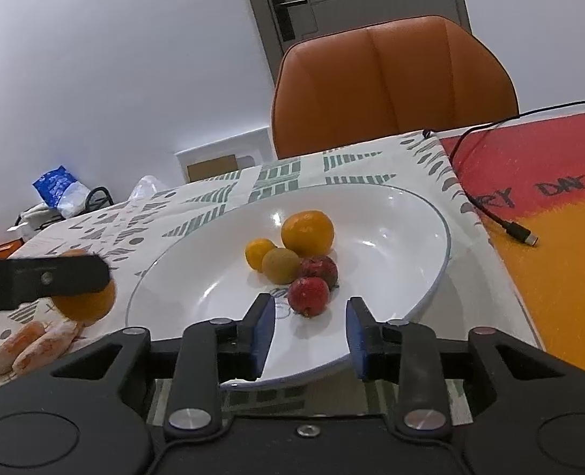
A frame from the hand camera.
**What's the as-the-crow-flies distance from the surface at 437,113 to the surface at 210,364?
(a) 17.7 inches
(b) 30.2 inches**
(b) 30.2 inches

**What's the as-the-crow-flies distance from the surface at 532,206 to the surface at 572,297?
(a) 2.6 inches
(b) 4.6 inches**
(b) 4.6 inches

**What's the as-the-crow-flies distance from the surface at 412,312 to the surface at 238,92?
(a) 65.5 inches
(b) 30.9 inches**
(a) 65.5 inches

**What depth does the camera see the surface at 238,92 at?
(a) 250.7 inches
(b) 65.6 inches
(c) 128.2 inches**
(b) 65.6 inches

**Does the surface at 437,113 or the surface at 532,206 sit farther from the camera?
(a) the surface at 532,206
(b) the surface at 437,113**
(b) the surface at 437,113

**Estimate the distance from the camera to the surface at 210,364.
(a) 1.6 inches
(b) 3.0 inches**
(b) 3.0 inches

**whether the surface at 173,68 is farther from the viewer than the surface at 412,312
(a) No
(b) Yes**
(b) Yes

